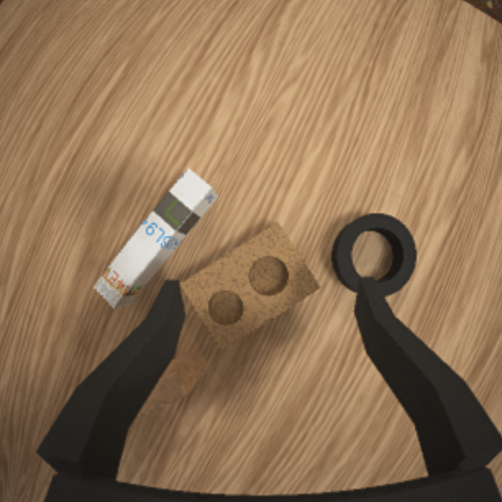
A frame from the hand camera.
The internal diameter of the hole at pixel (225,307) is 0.8 inches.
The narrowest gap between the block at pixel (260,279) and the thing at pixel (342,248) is 0.5 inches.
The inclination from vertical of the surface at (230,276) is 90 deg.
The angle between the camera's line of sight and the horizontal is 86 deg.
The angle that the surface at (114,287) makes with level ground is 1 deg.
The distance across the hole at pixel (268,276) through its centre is 0.9 inches.
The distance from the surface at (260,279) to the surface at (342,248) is 2.0 inches.
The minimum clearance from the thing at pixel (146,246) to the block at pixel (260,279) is 0.8 inches.
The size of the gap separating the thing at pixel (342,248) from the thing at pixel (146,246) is 3.0 inches.
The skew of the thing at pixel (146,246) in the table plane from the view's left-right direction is 50 deg.
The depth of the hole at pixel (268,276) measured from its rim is 0.4 inches.
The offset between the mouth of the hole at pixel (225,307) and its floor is 0.4 inches.
